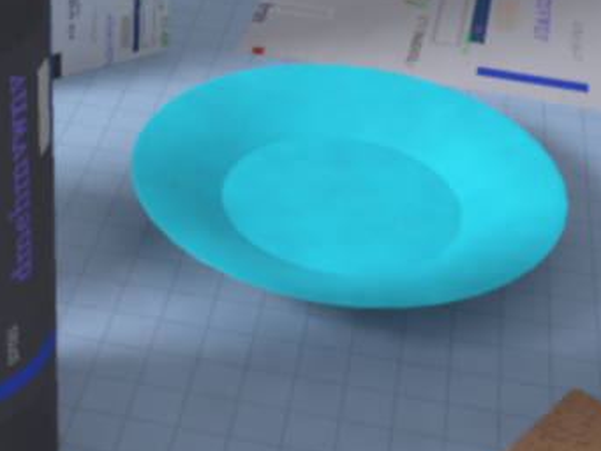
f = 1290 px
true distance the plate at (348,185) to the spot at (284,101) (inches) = 2.2
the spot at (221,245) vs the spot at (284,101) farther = spot at (284,101)
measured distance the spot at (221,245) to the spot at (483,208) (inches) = 4.2
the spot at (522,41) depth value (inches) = 24.9
